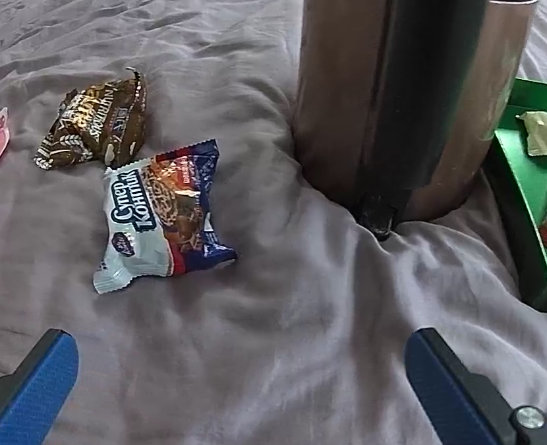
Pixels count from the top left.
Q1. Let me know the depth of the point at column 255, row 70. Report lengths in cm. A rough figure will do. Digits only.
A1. 32

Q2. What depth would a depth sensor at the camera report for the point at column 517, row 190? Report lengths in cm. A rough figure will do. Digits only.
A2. 22

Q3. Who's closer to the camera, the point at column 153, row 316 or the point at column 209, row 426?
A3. point at column 209, row 426

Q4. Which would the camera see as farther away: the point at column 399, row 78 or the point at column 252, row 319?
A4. point at column 252, row 319

